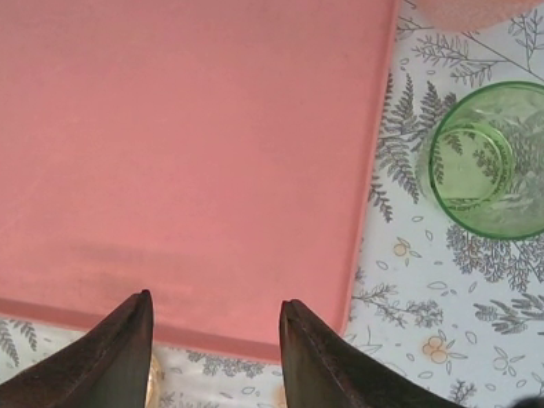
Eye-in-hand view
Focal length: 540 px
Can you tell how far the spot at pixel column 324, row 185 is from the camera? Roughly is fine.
13 in

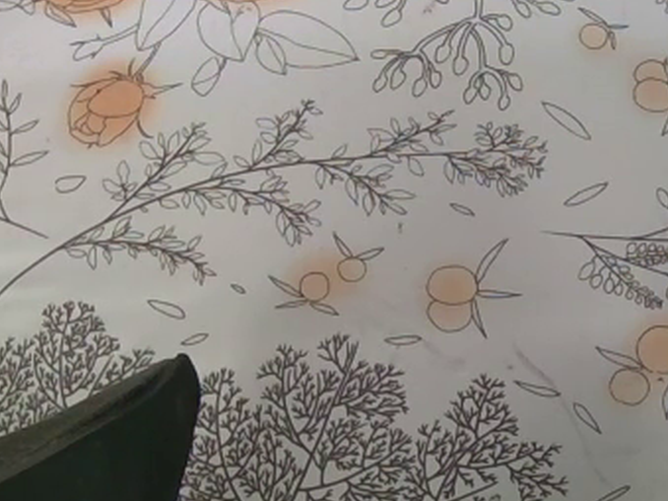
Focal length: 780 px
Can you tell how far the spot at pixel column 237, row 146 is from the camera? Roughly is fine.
7 in

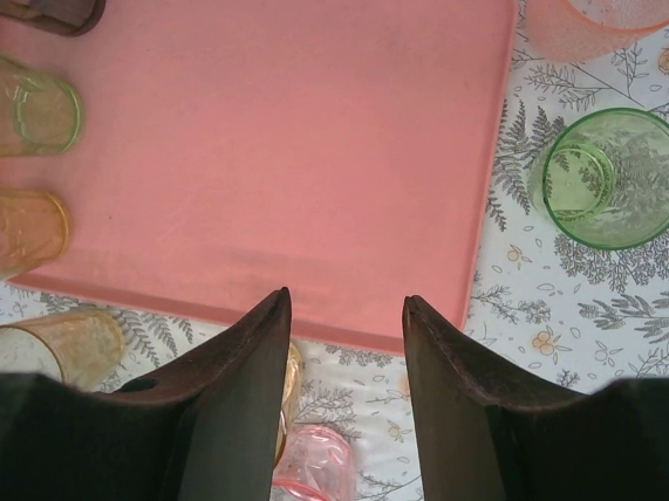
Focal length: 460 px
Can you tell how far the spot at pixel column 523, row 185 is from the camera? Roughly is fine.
12 in

